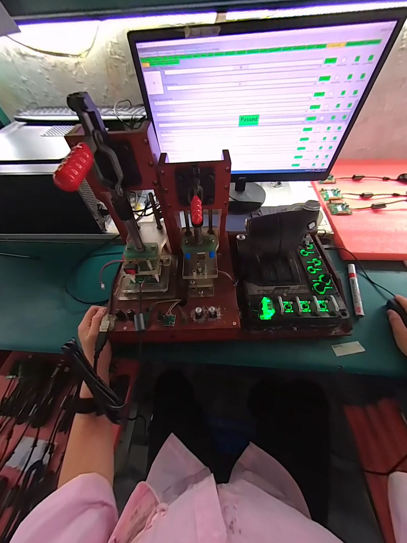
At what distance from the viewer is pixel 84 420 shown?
12.18 inches

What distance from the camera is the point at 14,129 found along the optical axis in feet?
1.990

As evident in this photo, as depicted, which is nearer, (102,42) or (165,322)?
(165,322)

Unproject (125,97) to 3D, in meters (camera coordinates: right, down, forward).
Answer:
(-0.261, -0.585, 0.643)

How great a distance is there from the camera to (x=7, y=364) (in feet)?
1.929

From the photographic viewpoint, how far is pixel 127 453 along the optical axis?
2.387ft

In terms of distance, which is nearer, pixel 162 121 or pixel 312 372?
pixel 162 121

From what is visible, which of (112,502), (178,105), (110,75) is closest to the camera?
(112,502)

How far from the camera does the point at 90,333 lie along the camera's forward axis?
0.349m

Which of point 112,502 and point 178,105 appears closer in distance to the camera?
point 112,502

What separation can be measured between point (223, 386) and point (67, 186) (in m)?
0.748

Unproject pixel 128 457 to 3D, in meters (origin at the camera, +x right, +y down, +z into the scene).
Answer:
(-0.285, 0.705, 0.724)

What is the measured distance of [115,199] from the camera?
269 millimetres

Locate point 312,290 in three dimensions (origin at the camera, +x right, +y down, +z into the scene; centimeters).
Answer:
(22.0, 3.9, 38.5)

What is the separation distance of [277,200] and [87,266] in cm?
61.8

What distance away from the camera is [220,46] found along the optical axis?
0.375 meters

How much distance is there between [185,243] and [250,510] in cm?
36.2

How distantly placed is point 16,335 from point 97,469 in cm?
33.3

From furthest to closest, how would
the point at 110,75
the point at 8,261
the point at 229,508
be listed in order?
the point at 110,75 → the point at 8,261 → the point at 229,508

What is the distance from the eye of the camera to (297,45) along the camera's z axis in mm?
370

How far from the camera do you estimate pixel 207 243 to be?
0.346m

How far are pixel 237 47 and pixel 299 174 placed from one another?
0.333 metres

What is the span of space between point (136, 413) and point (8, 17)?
1.064m
